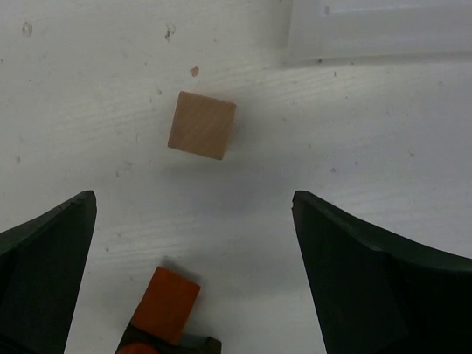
Which direction, right or left, gets the white plastic tray at x=384, y=2 over to the light tan cube at x=202, y=125?
left

Relative to the white plastic tray at x=384, y=2, which way is the orange-brown block at x=166, y=305 in the photo: right or left?
left

width of the light tan cube at x=202, y=125 less than 6 cm?
yes

with the orange-brown block at x=166, y=305 as reference, is the white plastic tray at x=384, y=2 up or down in the image
up

Is the orange-brown block at x=166, y=305 down or up from the light tan cube at x=202, y=125 as it appears in the image?
down

